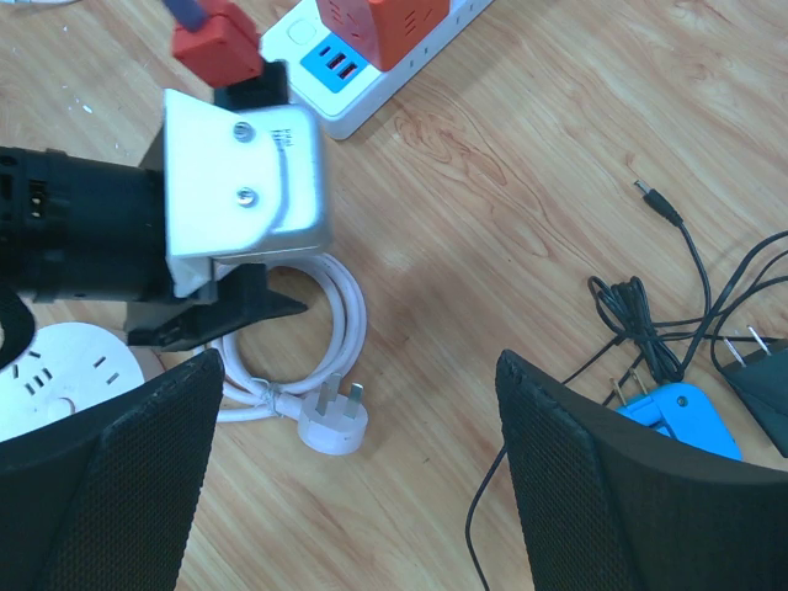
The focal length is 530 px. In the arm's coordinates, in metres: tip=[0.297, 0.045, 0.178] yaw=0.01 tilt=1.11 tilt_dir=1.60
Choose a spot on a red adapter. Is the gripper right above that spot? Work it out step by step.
Red adapter: at (382, 25)
Where the gripper would land: (381, 392)
Error right in the image: about 0.003 m
Error up in the image: about 0.187 m
Image right, in the arm's axes = (cos(yaw), sin(yaw)) = (cos(0.01), sin(0.01)) = (1.000, 0.010)
Image up, in the arm's axes = (-sin(yaw), cos(yaw)) = (-0.010, 1.000)
Move = error right * image right + error up * image up = 0.003 * (1.000, 0.010) + 0.187 * (-0.010, 1.000) = (0.001, 0.187) m
New position = tip + move = (0.297, 0.045) + (0.001, 0.187) = (0.298, 0.232) m
Length of the move = sqrt(0.001^2 + 0.187^2) = 0.187 m
Lined up (within 0.02 m)? 0.187 >= 0.02, so no
